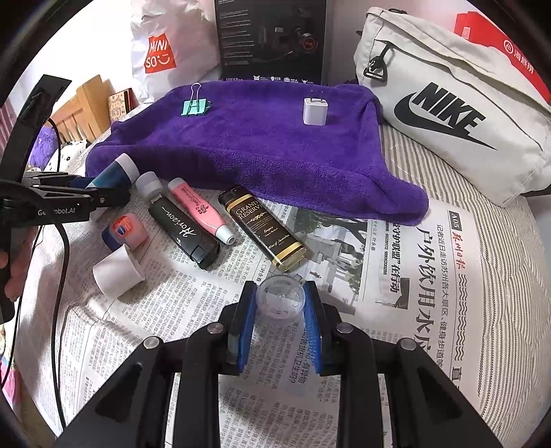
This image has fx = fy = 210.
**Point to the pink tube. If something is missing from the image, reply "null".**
<199, 210>

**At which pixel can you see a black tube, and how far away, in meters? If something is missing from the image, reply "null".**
<186, 231>, 0.140 m

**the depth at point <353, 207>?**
~0.145 m

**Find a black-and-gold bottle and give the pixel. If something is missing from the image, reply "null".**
<265, 232>

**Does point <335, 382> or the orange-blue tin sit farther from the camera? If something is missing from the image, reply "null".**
the orange-blue tin

